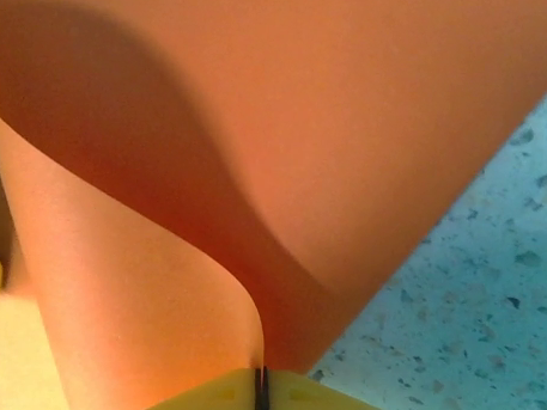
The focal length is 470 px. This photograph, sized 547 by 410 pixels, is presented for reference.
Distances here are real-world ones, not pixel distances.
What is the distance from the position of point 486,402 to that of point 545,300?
2.3cm

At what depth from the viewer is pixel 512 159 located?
0.259ft

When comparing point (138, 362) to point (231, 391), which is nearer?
point (231, 391)

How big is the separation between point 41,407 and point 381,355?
9.4 cm

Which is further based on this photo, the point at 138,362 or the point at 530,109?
the point at 138,362

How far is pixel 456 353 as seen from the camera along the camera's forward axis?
3.45 inches

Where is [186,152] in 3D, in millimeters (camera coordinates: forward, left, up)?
(93, 17, 10)

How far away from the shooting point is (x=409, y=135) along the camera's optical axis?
8.2cm

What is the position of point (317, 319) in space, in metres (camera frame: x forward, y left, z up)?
(0.093, -0.009, -0.023)

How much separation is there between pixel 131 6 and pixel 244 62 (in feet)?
0.084

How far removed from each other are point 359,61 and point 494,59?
0.021m

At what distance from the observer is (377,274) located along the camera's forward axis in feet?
0.290

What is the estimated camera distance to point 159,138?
0.094m

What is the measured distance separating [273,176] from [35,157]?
49 mm

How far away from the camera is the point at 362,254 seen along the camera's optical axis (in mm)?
88

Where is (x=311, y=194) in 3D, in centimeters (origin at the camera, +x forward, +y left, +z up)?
(8.8, -0.7, 0.2)

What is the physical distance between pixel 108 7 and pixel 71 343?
0.072 m

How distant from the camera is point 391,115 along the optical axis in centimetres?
8.2

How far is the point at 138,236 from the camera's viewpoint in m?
0.094

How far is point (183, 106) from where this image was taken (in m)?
0.091
